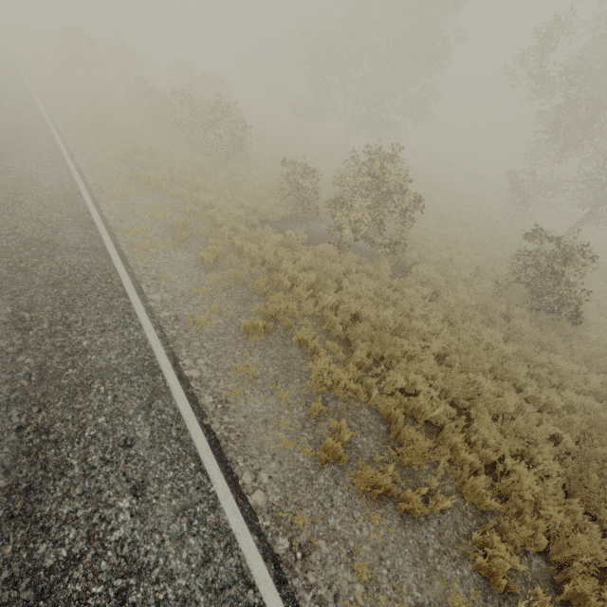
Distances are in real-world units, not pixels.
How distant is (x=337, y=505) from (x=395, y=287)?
7544 mm

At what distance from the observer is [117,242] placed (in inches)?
317

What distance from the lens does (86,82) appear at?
82.9ft

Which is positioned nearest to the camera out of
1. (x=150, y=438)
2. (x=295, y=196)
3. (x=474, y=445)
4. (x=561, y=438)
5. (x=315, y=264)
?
(x=150, y=438)

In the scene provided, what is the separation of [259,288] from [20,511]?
556 cm

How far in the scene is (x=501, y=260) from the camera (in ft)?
48.1

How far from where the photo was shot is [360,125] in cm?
2798

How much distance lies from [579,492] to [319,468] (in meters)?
4.72

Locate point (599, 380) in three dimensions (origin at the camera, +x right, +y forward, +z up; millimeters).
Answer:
(8293, 8492, -2163)

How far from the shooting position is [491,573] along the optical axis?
4016 mm

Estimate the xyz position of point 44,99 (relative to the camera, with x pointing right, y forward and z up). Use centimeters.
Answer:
(-1517, 1775, 1195)

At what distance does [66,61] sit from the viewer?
2461 centimetres

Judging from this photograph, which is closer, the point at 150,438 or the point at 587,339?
the point at 150,438

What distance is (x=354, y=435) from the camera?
511cm

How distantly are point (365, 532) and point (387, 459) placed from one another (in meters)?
1.22

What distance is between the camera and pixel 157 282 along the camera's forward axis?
7.25 m

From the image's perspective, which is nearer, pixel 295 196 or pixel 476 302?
pixel 476 302

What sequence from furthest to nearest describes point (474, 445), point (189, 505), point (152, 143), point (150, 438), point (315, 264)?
point (152, 143)
point (315, 264)
point (474, 445)
point (150, 438)
point (189, 505)

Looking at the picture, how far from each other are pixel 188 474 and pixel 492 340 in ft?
27.6

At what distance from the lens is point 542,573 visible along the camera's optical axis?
435 cm

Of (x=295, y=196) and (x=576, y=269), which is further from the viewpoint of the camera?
(x=295, y=196)

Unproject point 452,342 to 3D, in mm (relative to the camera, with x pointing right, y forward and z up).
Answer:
(4072, 8273, -1073)

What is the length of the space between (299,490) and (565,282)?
1131cm
